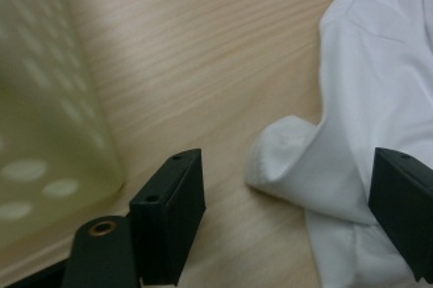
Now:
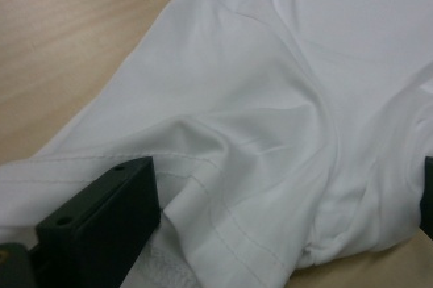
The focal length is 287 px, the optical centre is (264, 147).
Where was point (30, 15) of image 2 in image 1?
[185, 42]
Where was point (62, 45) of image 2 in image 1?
[212, 69]
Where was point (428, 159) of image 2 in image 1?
on the gripper
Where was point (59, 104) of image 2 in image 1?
[216, 123]
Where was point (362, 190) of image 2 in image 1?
out of view
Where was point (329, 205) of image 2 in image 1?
out of view
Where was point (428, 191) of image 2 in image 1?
on the gripper
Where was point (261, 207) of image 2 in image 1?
hidden
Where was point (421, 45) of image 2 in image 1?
out of view
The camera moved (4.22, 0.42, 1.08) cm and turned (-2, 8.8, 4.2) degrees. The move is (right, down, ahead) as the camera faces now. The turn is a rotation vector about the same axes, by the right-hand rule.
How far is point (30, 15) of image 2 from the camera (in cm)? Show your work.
Same point in image 1: (185, 42)
Lens distortion: small
Corrected for the turn = (185, 42) rotated by (2, -8.8, -4.2) degrees = (125, 32)
Shift in x = 125 - 30 = 95 px
Pixels from centre = 125 - 264 = -139 px
Depth = (focal length × move right - pixels from centre × move ahead) / shift = (287 × 4.22 - (-139) × 1.08) / 95 = (1211.14 - (-150.12)) / 95 = 1361.26 / 95 = 14.3 cm
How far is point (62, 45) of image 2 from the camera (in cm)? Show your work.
Same point in image 1: (212, 69)
Lens distortion: small
Corrected for the turn = (212, 69) rotated by (2, -8.8, -4.2) degrees = (158, 60)
Shift in x = 158 - 62 = 96 px
Pixels from centre = 158 - 264 = -106 px
Depth = (focal length × move right - pixels from centre × move ahead) / shift = (287 × 4.22 - (-106) × 1.08) / 96 = (1211.14 - (-114.48)) / 96 = 1325.62 / 96 = 13.8 cm
